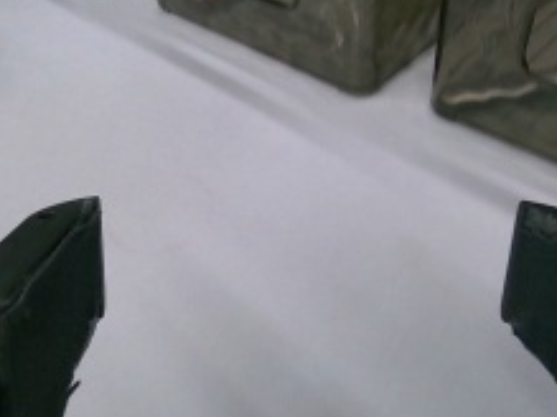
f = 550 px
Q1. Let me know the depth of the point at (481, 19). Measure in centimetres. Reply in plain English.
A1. The point at (481, 19) appears at a camera distance of 18.8 centimetres.

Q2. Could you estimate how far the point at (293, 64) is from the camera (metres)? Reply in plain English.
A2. The distance from the camera to the point at (293, 64) is 0.251 metres.

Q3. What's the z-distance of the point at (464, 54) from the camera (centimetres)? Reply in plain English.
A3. The point at (464, 54) is at a depth of 20.0 centimetres.

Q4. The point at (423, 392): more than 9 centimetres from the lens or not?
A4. yes

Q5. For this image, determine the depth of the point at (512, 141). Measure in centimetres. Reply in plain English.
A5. In camera coordinates, the point at (512, 141) has a depth of 20.5 centimetres.

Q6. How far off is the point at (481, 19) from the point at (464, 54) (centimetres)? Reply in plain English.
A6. Taking depth into account, the point at (464, 54) and the point at (481, 19) are 1.5 centimetres apart.

